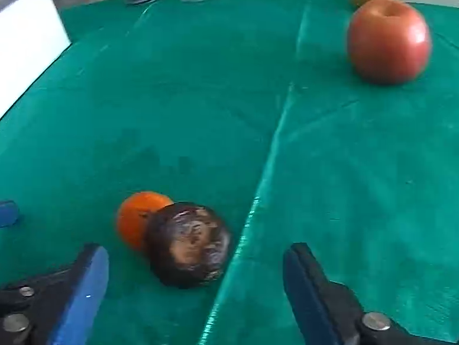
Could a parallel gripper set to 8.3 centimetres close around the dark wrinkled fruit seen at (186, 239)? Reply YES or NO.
YES
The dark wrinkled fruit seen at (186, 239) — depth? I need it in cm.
15.7 centimetres, roughly.
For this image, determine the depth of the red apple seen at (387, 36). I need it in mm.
Approximately 213 millimetres.
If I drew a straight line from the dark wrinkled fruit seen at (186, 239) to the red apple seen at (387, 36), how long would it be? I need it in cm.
18.8 centimetres
